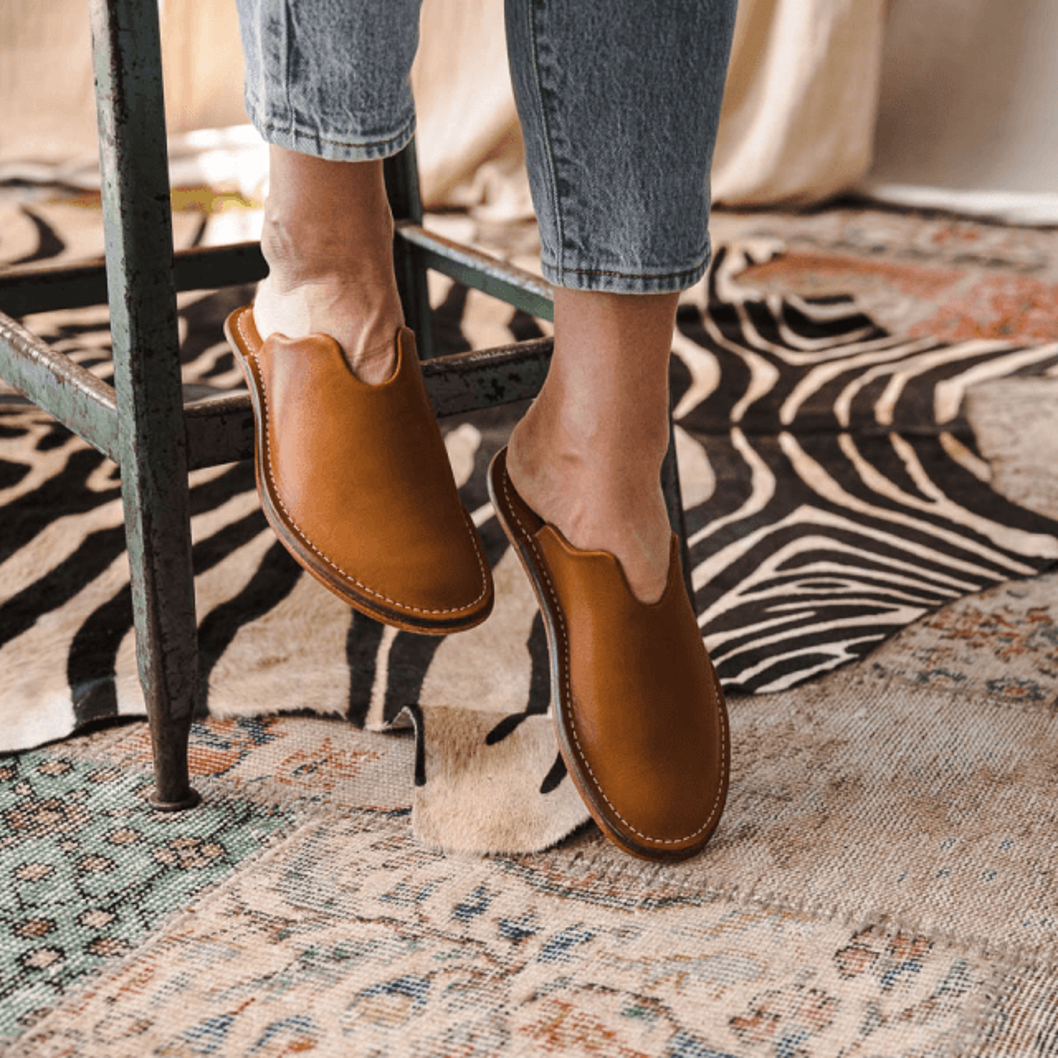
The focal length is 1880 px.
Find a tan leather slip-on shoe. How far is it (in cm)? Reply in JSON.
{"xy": [625, 690], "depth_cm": 99.4}
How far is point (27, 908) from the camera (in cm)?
95.4
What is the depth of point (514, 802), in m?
1.05
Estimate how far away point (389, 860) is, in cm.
100.4
